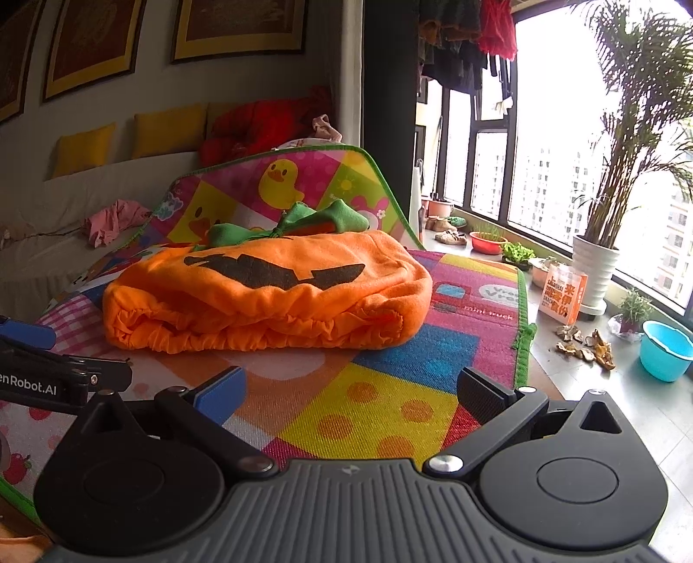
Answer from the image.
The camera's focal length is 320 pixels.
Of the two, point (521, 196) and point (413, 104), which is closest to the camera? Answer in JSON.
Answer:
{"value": "point (413, 104)"}
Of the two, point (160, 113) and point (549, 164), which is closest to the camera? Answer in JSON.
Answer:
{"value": "point (160, 113)"}
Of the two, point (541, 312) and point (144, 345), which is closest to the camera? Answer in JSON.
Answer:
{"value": "point (144, 345)"}
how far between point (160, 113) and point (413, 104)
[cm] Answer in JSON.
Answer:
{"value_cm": 117.5}
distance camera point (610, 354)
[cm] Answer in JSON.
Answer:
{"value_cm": 107.1}
